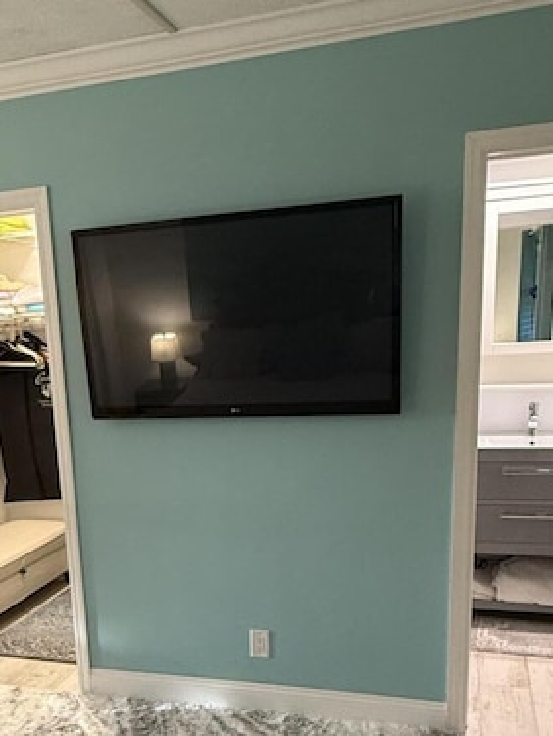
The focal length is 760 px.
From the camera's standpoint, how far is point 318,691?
2.92 metres

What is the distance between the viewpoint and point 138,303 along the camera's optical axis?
290 centimetres

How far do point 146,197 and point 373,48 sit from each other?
893mm

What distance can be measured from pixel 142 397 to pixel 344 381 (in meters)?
0.77

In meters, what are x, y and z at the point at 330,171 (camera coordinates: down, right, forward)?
(-0.63, 0.16, 2.84)

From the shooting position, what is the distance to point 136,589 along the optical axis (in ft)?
10.1

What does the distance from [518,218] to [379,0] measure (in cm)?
215

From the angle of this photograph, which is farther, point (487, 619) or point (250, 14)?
point (487, 619)

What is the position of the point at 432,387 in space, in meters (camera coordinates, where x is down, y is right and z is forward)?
(0.09, 0.53, 2.78)

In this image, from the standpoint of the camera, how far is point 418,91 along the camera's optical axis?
2786 millimetres

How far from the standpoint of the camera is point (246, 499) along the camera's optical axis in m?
2.94

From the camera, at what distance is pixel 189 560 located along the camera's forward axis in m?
3.01

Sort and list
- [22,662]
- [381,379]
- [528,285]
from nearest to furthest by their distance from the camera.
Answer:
[381,379], [22,662], [528,285]

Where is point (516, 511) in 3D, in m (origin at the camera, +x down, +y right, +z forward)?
(0.76, 1.21, 4.02)

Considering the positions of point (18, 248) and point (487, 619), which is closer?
point (487, 619)

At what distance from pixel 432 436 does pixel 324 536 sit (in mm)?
541

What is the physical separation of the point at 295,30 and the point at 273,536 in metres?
1.74

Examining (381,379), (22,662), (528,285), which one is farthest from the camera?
(528,285)

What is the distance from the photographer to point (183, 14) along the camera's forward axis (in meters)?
2.70

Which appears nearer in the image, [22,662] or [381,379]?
[381,379]

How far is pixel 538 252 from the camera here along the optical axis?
15.1 feet

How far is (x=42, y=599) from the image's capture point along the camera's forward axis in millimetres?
4304

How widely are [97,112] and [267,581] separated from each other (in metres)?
1.89
